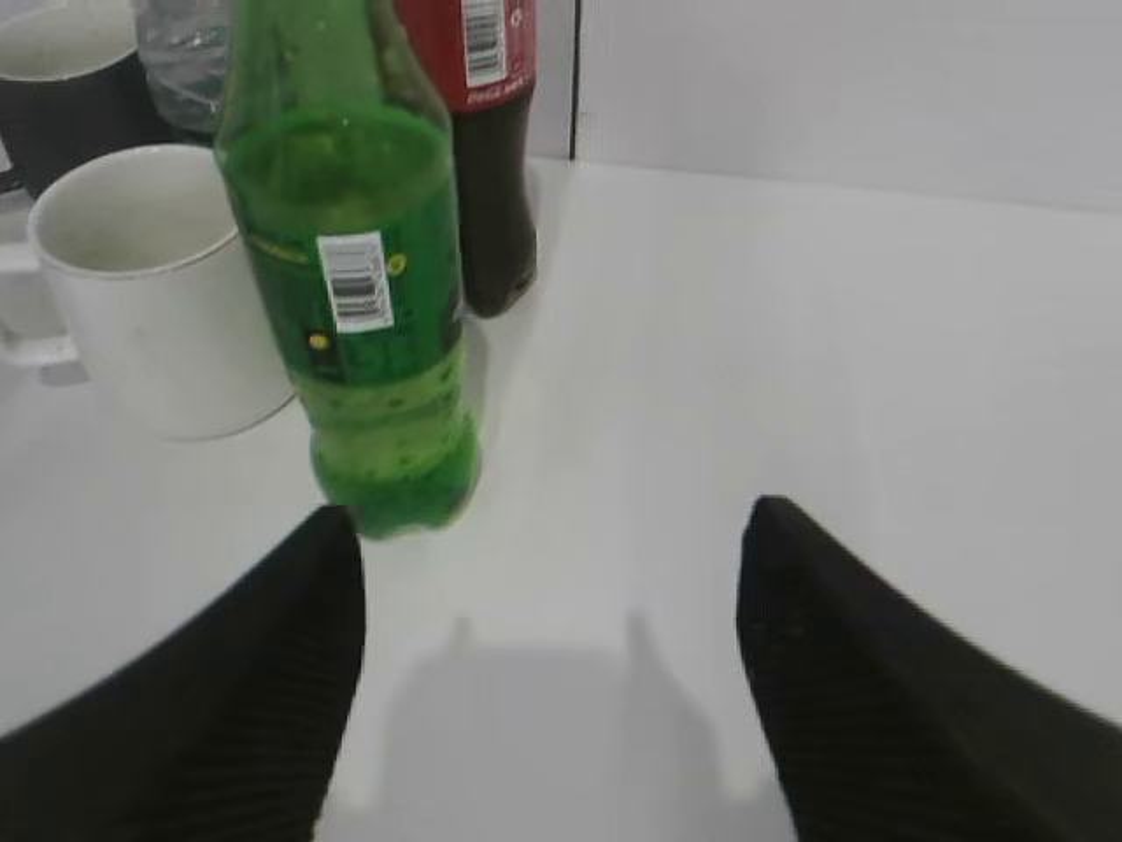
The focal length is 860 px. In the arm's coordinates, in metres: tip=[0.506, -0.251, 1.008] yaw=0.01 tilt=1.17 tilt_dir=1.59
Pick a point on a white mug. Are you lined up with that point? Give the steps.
White mug: pixel (134, 241)
Going straight down, the gripper lands: below the picture
Gap right in the picture ≈ -0.172 m
Gap up in the picture ≈ 0.227 m
Picture right, in the arm's axes = (cos(yaw), sin(yaw)) = (cos(0.01), sin(0.01)) = (1.000, 0.010)
Picture up, in the arm's axes = (-sin(yaw), cos(yaw)) = (-0.010, 1.000)
Move = gap right × picture right + gap up × picture up = -0.172 × (1.000, 0.010) + 0.227 × (-0.010, 1.000) = (-0.174, 0.225) m
New position = tip + move = (0.506, -0.251) + (-0.174, 0.225) = (0.332, -0.026) m
Distance to move = √((-0.174)² + 0.225²) = 0.284 m
Lined up (within 0.02 m)? 0.284 ≥ 0.02, so no
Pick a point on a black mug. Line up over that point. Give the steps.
Black mug: pixel (76, 100)
Going straight down, the gripper lands: below the picture
Gap right in the picture ≈ -0.221 m
Gap up in the picture ≈ 0.315 m
Picture right, in the arm's axes = (cos(yaw), sin(yaw)) = (cos(0.01), sin(0.01)) = (1.000, 0.010)
Picture up, in the arm's axes = (-sin(yaw), cos(yaw)) = (-0.010, 1.000)
Move = gap right × picture right + gap up × picture up = -0.221 × (1.000, 0.010) + 0.315 × (-0.010, 1.000) = (-0.224, 0.313) m
New position = tip + move = (0.506, -0.251) + (-0.224, 0.313) = (0.282, 0.062) m
Distance to move = √((-0.224)² + 0.313²) = 0.385 m
Lined up to begin with (within 0.02 m)? 0.385 ≥ 0.02, so no
